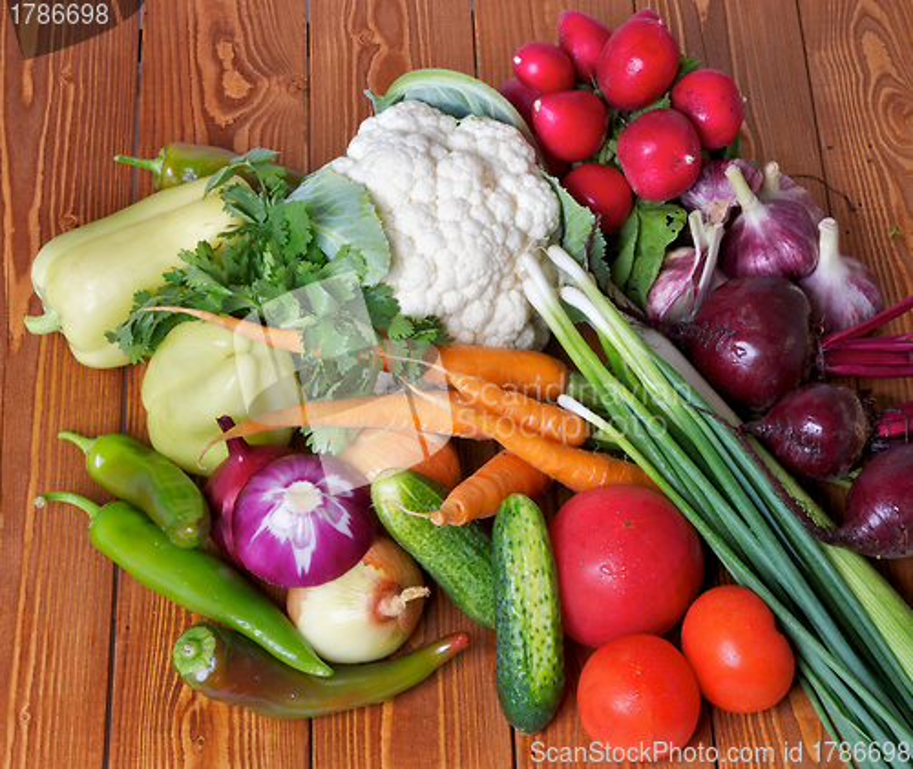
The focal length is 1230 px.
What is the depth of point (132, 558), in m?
0.580
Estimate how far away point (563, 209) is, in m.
0.632
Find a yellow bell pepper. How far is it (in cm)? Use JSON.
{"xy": [119, 265], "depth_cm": 62.1}
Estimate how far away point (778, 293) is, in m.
0.598
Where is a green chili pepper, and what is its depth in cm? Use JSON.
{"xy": [194, 579], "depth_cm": 57.5}
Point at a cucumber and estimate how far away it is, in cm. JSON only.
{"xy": [526, 616], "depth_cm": 55.0}
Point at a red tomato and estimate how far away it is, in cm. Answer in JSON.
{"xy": [623, 563], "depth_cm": 56.1}
